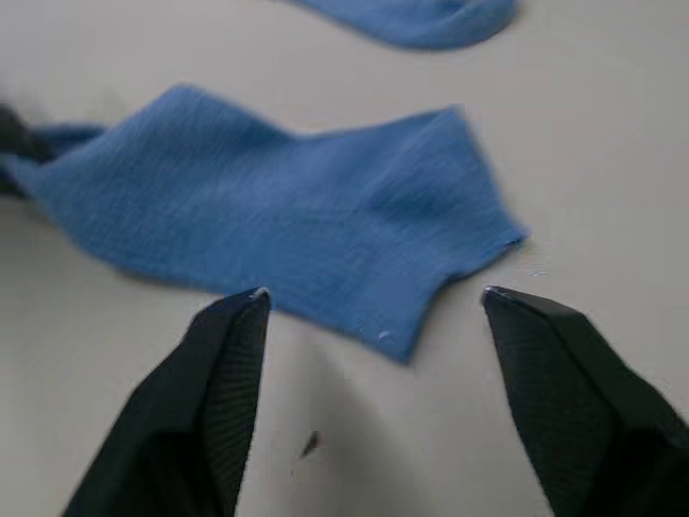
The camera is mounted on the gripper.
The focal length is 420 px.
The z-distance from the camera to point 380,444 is 10.7 centimeters.
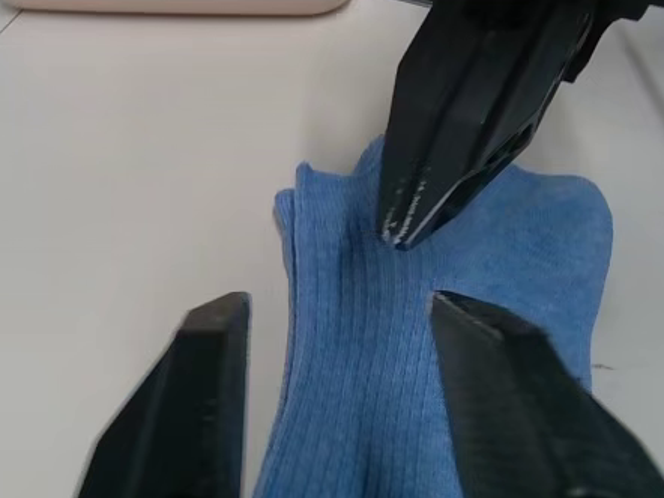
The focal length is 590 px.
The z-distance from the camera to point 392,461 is 14.5 centimeters.
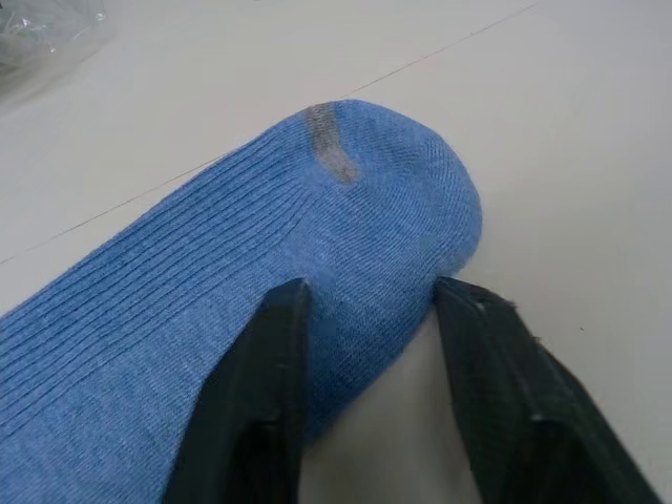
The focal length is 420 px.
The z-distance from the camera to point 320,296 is 9.8 centimeters.
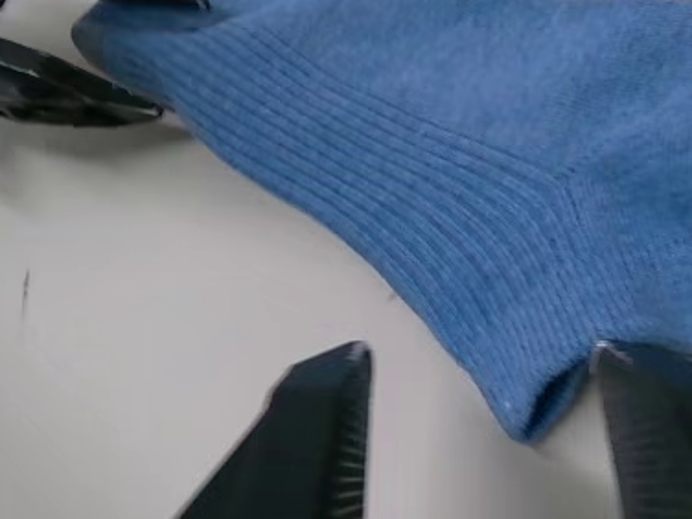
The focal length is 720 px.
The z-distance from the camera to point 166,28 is 20.8 centimeters.
